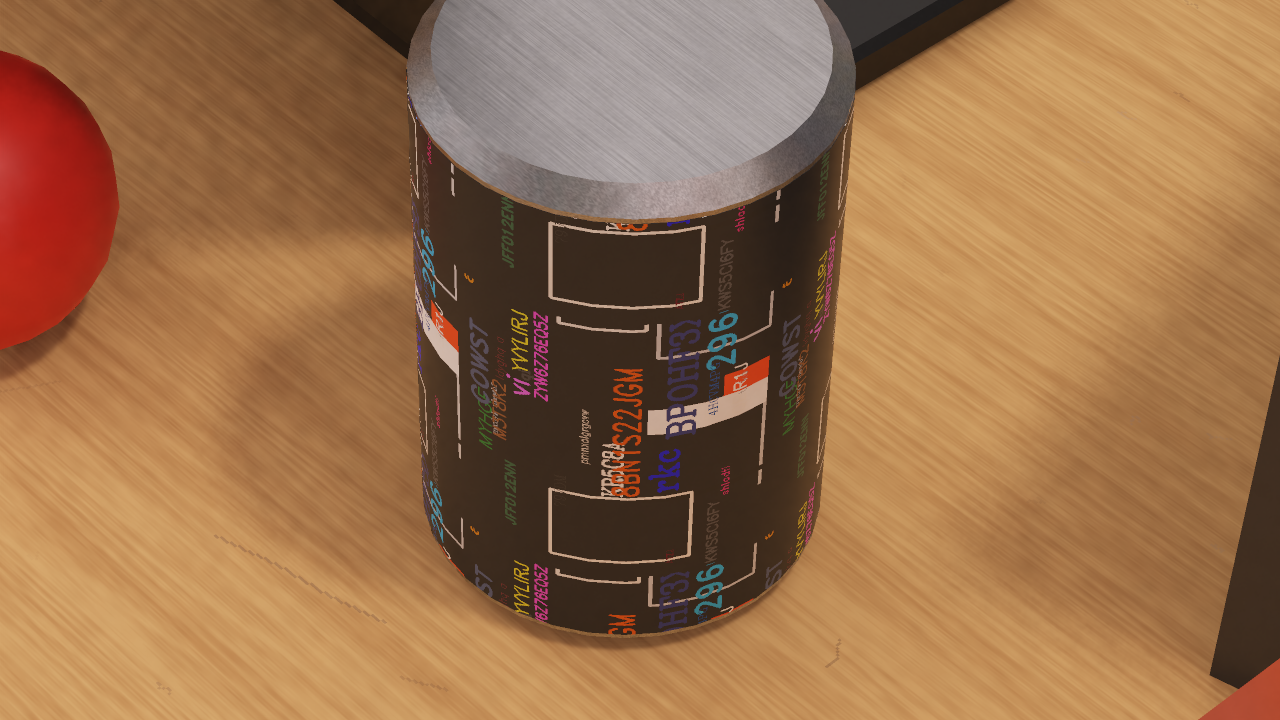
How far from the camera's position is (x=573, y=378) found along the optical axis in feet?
1.826

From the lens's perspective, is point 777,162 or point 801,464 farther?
point 801,464

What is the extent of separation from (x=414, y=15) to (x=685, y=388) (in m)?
0.157

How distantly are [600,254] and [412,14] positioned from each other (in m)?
0.166

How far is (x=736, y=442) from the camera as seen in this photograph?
573 mm

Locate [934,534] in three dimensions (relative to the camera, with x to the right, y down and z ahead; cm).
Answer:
(5.5, 3.2, 62.6)

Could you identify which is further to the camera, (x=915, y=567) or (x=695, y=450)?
(x=915, y=567)

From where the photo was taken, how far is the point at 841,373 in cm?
65.5

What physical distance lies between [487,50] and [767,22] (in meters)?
0.047

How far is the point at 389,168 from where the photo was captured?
69.4 cm

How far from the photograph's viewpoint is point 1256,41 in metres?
0.729

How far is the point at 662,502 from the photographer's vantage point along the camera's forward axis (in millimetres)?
577

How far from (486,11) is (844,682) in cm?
13.8

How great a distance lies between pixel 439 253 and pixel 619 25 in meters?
0.048

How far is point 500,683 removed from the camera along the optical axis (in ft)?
1.966

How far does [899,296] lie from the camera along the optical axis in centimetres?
67.1

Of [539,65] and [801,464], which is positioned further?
[801,464]

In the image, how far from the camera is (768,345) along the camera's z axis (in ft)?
1.842

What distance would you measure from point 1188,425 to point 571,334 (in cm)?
15.3

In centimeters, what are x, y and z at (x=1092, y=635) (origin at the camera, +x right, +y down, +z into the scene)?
(8.2, 5.0, 61.0)

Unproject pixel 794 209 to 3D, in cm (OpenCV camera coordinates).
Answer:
(2.5, -2.4, 54.3)

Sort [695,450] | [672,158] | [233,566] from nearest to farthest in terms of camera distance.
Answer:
[672,158], [695,450], [233,566]

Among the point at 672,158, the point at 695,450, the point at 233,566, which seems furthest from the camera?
the point at 233,566
